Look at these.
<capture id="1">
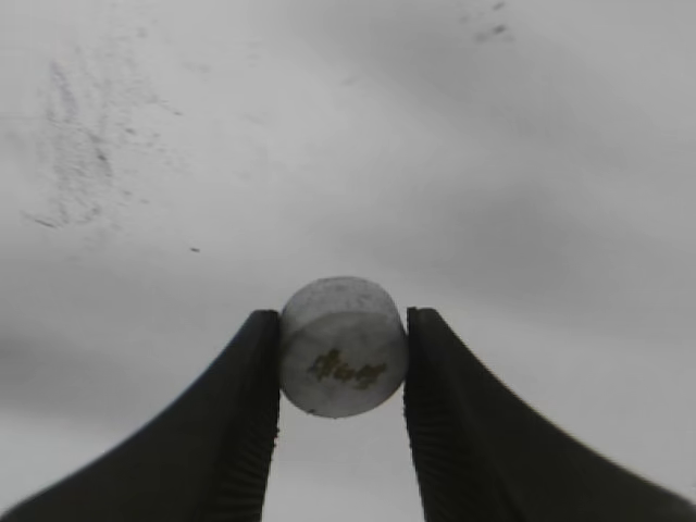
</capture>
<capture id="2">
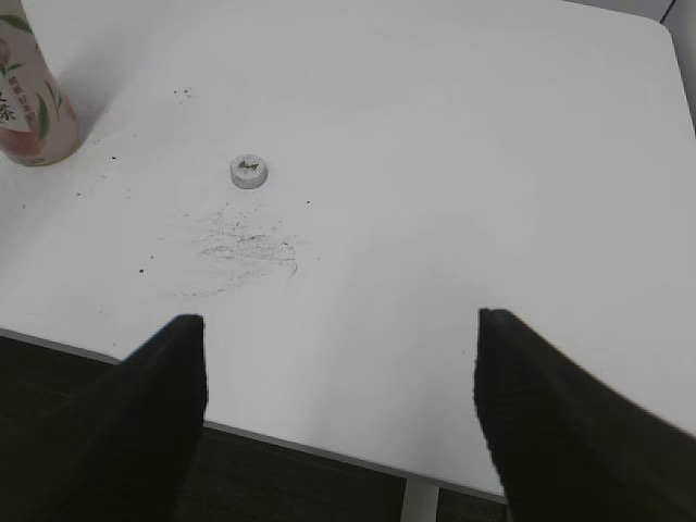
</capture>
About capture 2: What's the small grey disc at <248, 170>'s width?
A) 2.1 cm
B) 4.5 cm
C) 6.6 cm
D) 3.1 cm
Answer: D) 3.1 cm
